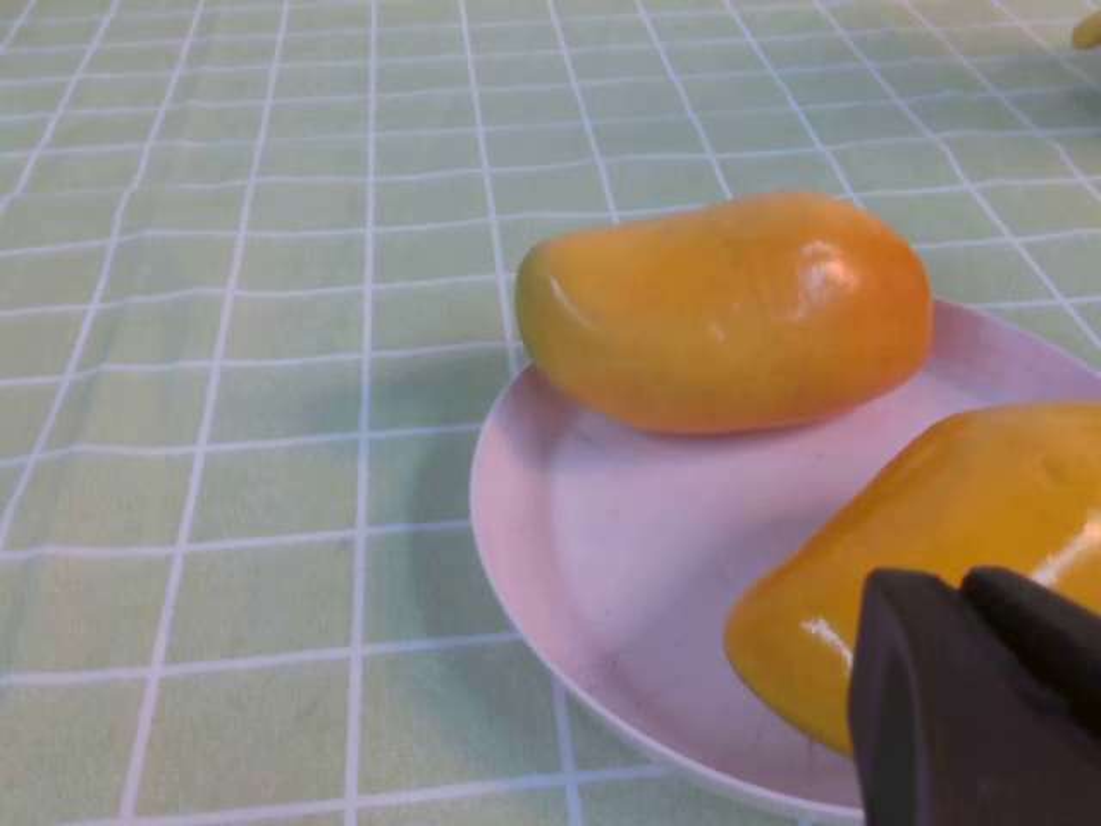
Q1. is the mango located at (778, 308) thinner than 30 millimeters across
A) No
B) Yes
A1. A)

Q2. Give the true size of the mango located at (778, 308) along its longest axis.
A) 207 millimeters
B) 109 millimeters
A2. B)

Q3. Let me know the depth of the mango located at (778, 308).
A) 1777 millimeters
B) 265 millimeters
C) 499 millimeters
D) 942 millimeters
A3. B)

